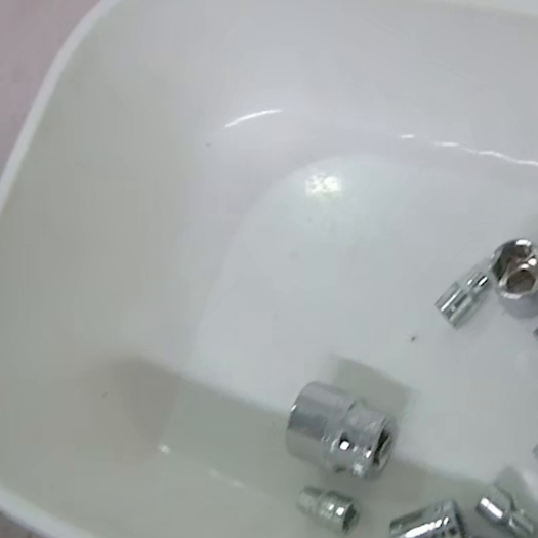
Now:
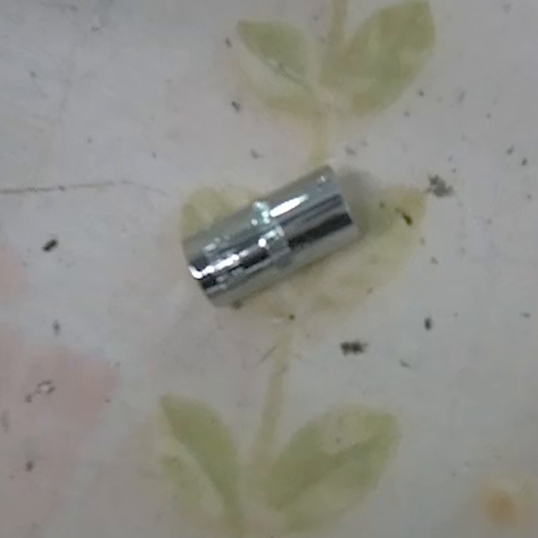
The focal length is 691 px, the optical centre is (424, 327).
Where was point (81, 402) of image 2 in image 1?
out of view
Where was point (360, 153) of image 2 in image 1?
out of view
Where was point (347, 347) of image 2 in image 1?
out of view
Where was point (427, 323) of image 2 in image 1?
out of view
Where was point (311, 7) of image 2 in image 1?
out of view
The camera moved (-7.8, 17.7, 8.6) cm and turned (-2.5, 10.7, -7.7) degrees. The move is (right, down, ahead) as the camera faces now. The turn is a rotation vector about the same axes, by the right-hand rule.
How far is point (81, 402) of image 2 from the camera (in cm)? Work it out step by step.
Match in image 1: out of view, so can't triangulate
Depth by eye ≈ 11.1 cm
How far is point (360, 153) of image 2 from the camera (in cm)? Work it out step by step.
Match in image 1: out of view, so can't triangulate
Depth by eye ≈ 11.8 cm
